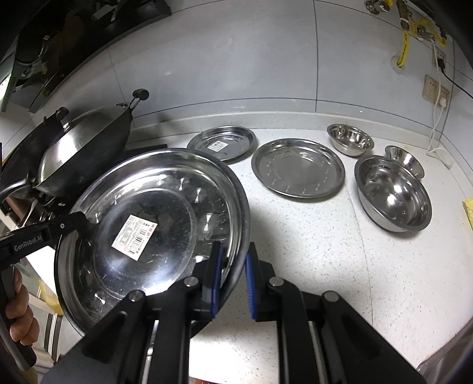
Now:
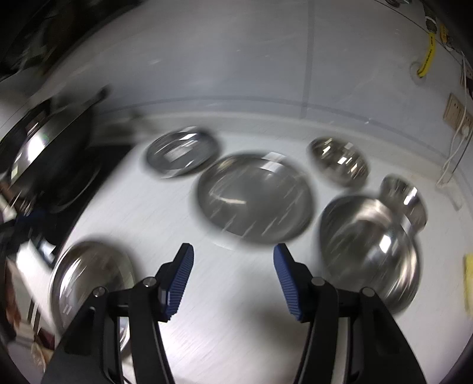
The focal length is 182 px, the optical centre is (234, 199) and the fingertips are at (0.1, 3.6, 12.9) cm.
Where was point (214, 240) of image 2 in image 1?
[281, 200]
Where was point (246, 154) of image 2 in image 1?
[282, 141]
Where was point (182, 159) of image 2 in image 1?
[226, 149]
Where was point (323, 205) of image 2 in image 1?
[348, 170]
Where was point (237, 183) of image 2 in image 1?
[283, 161]
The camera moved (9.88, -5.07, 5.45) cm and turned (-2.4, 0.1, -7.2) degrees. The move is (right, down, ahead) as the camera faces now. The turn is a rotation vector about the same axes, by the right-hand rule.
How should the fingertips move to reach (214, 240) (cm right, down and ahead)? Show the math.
Match in image 1: (281, 200)
Lens distortion: small
Without the rotation = (281, 200) rotated by (2.4, -0.1, 7.2) degrees = (281, 198)
Shift in x = 281 − 214 = 67 px
Pixels from centre = 281 − 234 = 47 px
Depth = (focal length × move right − pixels from centre × move ahead) ÷ shift = (182 × 9.88 − 47 × 5.45) ÷ 67 = (1798.16 − 256.15) ÷ 67 = 1542.01 ÷ 67 = 23.0 cm
Right of the camera = (x − centre x) × depth ÷ focal length = (214 − 234) × 23.0 ÷ 182 = -2.5 cm
Down from the camera = (y − centre y) × depth ÷ focal length = (240 − 199) × 23.0 ÷ 182 = 5.2 cm
From the fingertips = (right, down, depth) − fingertips = (-2.5, 5.2, 23.0) − (0.1, 3.6, 12.9) = (-2.6, 1.6, 10.1) cm
Between the fingers? no
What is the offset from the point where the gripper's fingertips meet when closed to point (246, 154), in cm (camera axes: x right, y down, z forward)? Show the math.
Match in image 1: (282, 141)
Lens distortion: too large to triangulate
Estimated depth ≈ 32.9 cm
Right of the camera = (x − centre x) × depth ÷ focal length = (246 − 234) × 32.9 ÷ 182 = 2.2 cm
Down from the camera = (y − centre y) × depth ÷ focal length = (154 − 199) × 32.9 ÷ 182 = -8.1 cm
From the fingertips = (right, down, depth) − fingertips = (2.2, -8.1, 32.9) − (0.1, 3.6, 12.9) = (2.1, -11.7, 20.0) cm
Between the fingers? no
